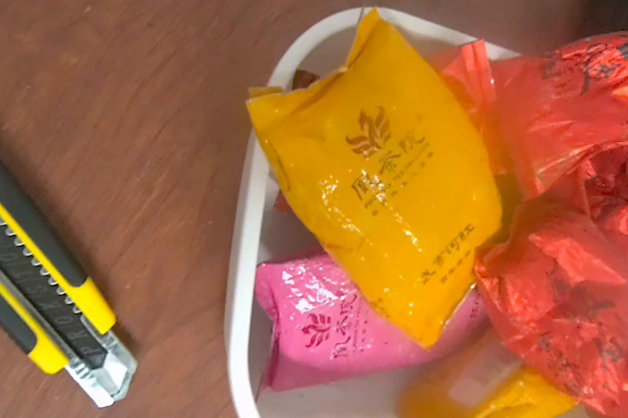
[request] Measure the width of the yellow tea bag at <375, 150> from the image. In m, please. Round it. Leave out the unit.
[reply] 0.07
[request] In the actual world, the yellow tea bag at <375, 150> is how far from the pink tea bag at <336, 340>, in m? Round it. Leave out the unit.
[reply] 0.09
